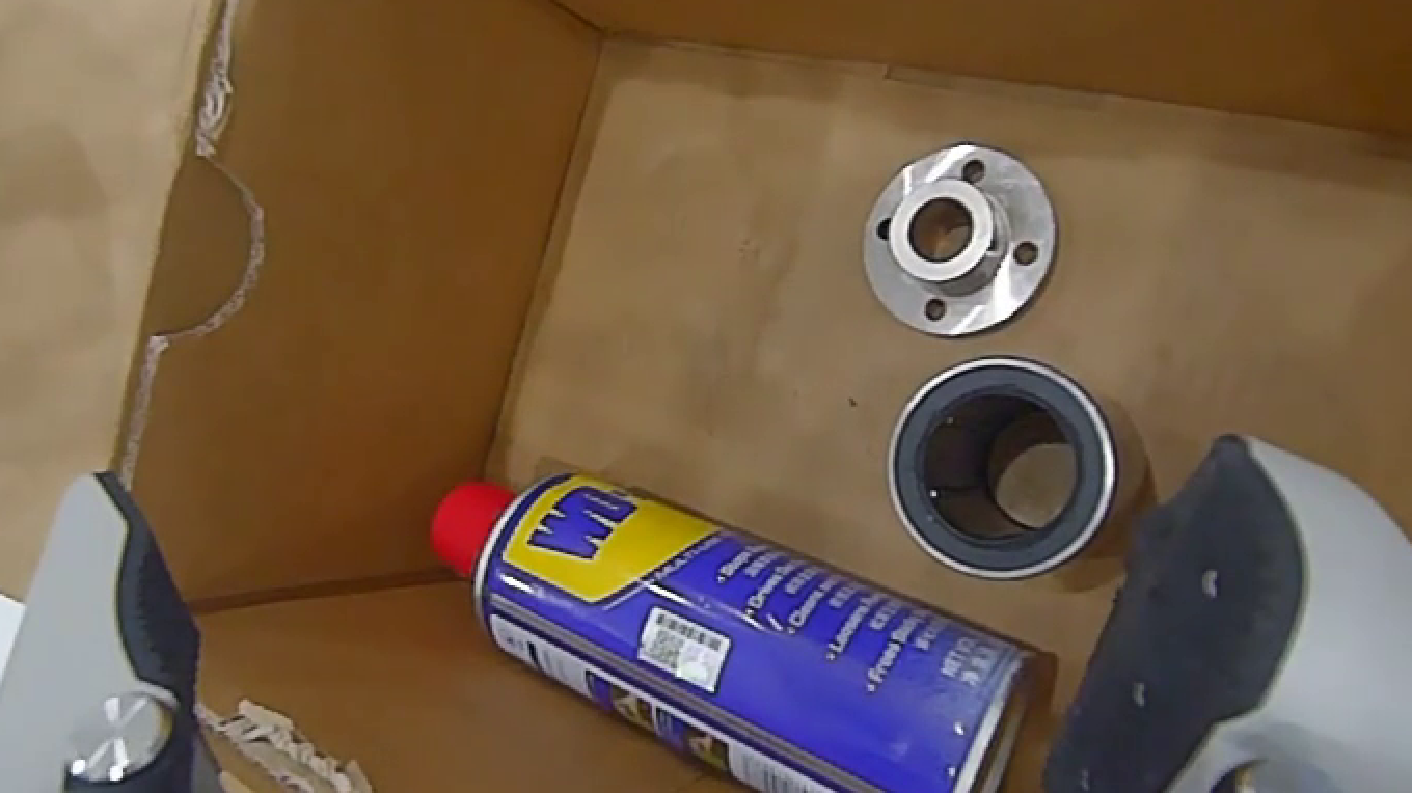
Is the blue spray can seen at (738, 667) narrower than 5cm or not? Write 1 for yes and 0 for no.
Answer:
0
The silver flange seen at (960, 233) is the destination. Which way should the open box seen at (397, 243) be pushed: left or right?
Answer:
Right
which way does the silver flange seen at (960, 233) need to move to get to the blue spray can seen at (738, 667)? left or right?
Answer:
Left
The dark bearing sleeve seen at (1006, 463): which way does the open box seen at (397, 243) have to move to get there, right or left?
Answer:
Right
Image-space vertical direction needed to move the silver flange seen at (960, 233) onto the blue spray can seen at (738, 667): up or down?
Answer:
Down
